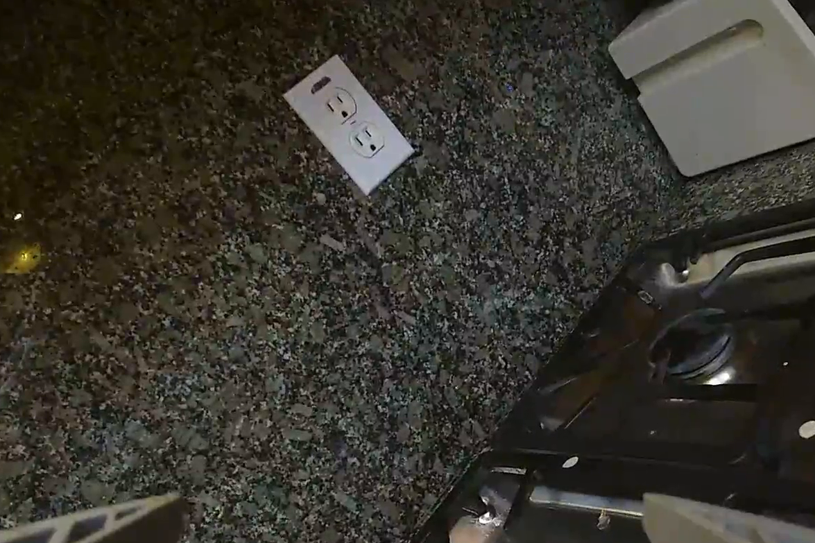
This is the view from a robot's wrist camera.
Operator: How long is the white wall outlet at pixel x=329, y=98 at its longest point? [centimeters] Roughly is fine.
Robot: 11 centimeters
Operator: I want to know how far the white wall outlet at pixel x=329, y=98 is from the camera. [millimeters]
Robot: 590 millimeters
